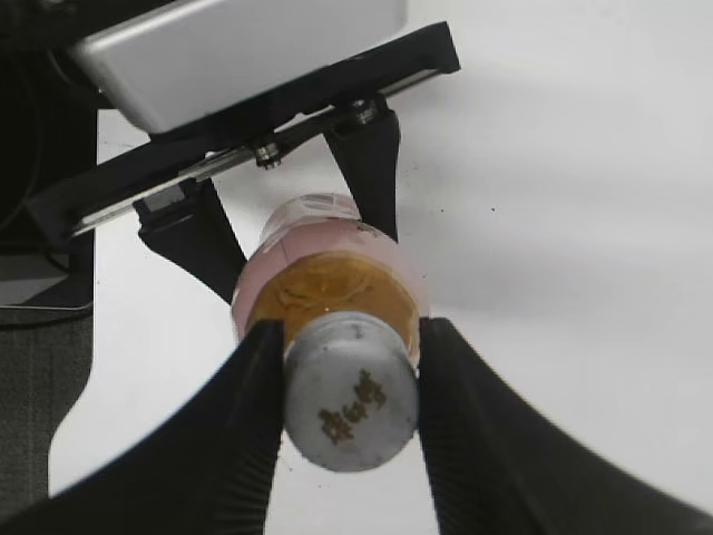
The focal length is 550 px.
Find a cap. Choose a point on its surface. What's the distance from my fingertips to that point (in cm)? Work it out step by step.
Where the fingertips would meet: at (353, 361), depth ≈ 12.1 cm
Cap: at (350, 378), depth ≈ 10.3 cm
Ahead = object depth - fingertip depth = 10.3 - 12.1 = -1.8 cm
Right of the fingertips ≈ 0.0 cm
Down from the fingertips ≈ -0.1 cm
Straight-line distance = √(ahead² + right² + down²) = √((-1.8)² + 0.0² + (-0.1)²) = 1.8 cm
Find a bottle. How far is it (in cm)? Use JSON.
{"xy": [325, 273], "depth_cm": 13.8}
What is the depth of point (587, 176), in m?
0.33
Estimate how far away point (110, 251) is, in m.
0.31
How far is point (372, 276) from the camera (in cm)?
14.1
